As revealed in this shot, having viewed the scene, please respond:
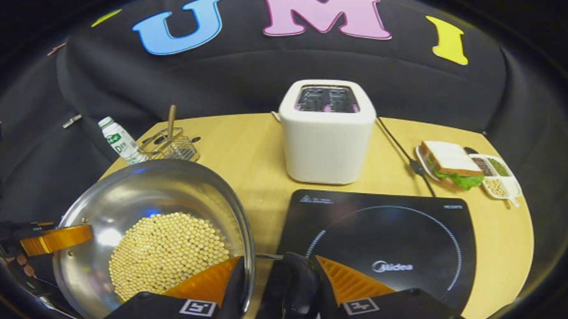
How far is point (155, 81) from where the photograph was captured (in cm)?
57.4

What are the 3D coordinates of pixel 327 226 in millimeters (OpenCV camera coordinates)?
(53, 88, 212)

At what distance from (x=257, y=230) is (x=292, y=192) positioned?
90 mm

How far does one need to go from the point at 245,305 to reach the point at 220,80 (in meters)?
0.697

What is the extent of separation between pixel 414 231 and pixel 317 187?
0.172 meters

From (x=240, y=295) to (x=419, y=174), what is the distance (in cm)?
35.0

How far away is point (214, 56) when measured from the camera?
52.4cm

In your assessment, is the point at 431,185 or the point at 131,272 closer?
the point at 131,272

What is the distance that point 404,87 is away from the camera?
19.09 inches

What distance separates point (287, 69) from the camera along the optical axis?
543 millimetres

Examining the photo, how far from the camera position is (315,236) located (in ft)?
0.667

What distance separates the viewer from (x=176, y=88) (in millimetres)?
635

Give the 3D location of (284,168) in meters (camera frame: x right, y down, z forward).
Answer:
(0.001, 0.017, 0.347)

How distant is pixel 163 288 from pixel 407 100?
0.782 metres

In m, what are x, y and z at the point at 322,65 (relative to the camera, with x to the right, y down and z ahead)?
(0.117, -0.337, 0.508)

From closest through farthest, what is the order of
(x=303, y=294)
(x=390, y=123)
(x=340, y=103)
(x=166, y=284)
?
(x=303, y=294) < (x=166, y=284) < (x=340, y=103) < (x=390, y=123)

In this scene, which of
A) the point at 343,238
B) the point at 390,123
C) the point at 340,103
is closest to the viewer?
the point at 343,238

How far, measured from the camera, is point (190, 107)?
693 mm

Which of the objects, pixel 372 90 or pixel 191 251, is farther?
pixel 372 90

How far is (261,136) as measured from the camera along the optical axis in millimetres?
439

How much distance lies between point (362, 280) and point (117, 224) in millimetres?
289

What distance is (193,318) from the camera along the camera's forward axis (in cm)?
4.1
